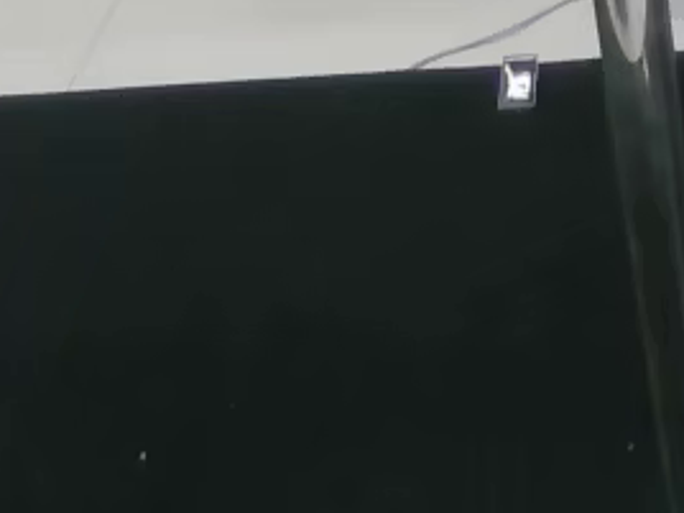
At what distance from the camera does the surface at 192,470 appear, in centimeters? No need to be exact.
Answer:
57
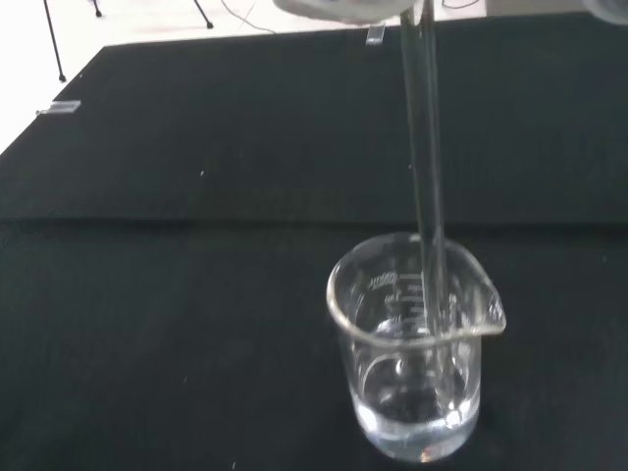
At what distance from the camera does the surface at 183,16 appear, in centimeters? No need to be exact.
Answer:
270
